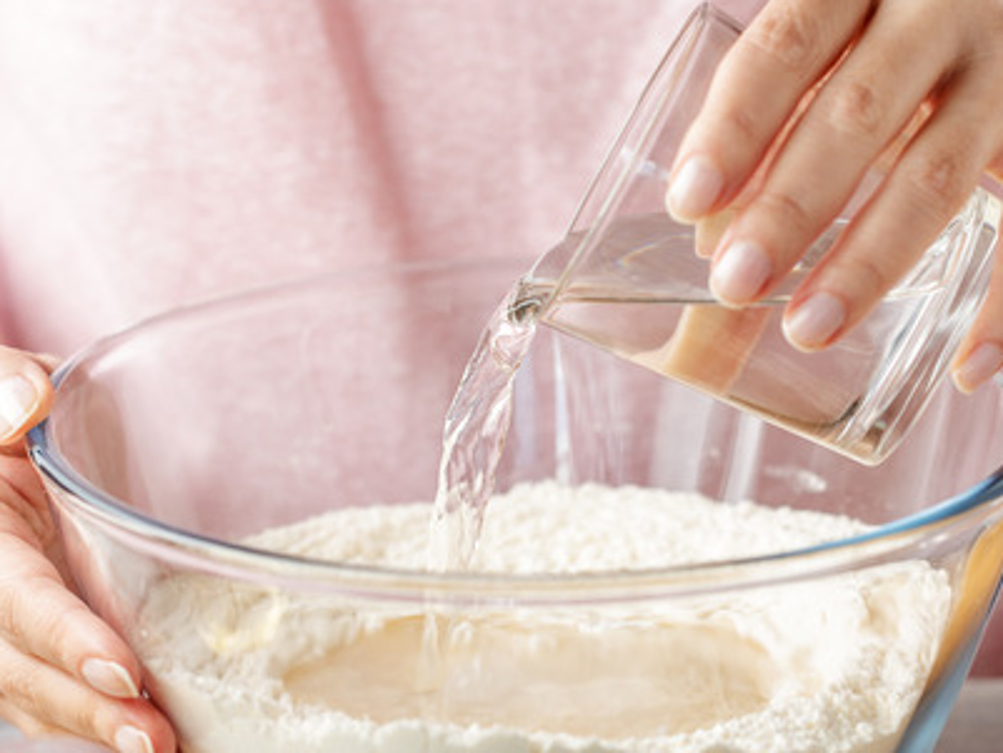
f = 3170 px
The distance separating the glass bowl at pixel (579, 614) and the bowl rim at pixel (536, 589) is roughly 2.2 cm.
